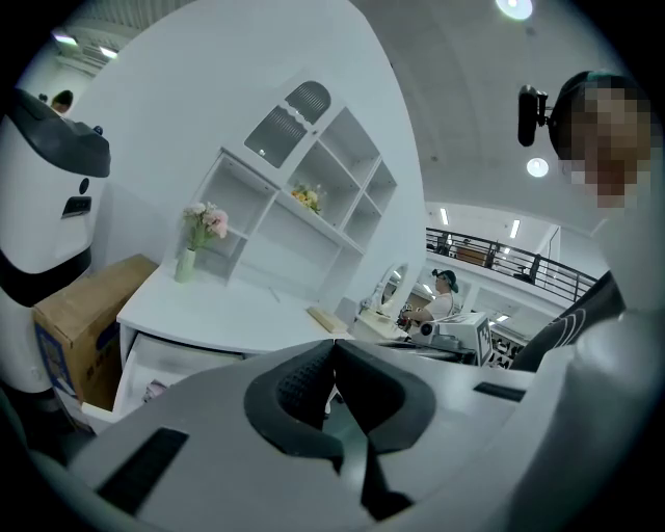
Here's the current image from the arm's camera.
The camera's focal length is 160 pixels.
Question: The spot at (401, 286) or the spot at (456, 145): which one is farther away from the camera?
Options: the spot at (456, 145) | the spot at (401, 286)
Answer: the spot at (456, 145)

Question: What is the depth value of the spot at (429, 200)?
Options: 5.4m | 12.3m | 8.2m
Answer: 5.4m

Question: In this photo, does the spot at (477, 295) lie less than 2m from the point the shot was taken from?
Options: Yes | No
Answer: No

